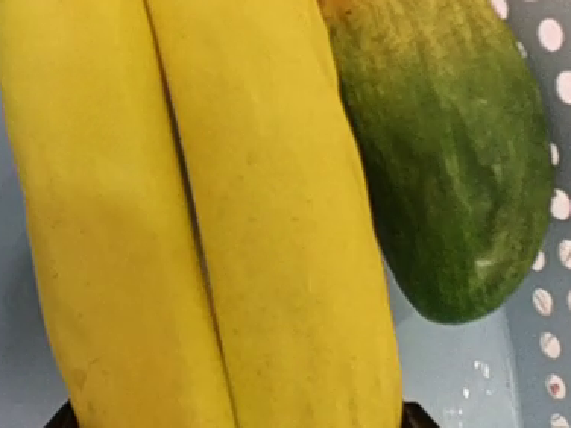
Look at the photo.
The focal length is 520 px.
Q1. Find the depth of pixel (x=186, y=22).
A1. approx. 6.5 cm

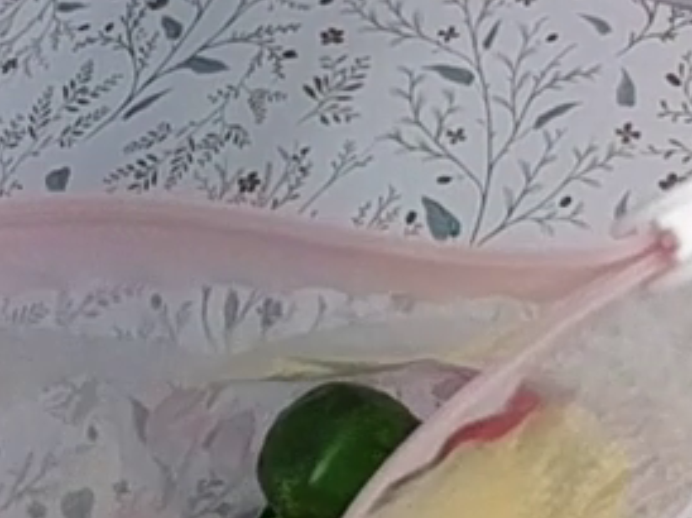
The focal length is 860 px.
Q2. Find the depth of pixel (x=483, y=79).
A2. approx. 52.6 cm

